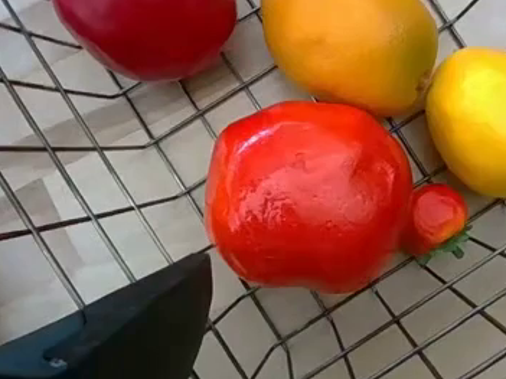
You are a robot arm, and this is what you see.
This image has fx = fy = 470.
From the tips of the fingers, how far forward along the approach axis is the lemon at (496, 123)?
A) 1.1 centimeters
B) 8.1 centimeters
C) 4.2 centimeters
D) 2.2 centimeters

B)

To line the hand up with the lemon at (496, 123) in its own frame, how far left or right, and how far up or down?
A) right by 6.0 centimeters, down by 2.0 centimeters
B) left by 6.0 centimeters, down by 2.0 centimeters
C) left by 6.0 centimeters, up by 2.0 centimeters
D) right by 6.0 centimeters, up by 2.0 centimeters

D)

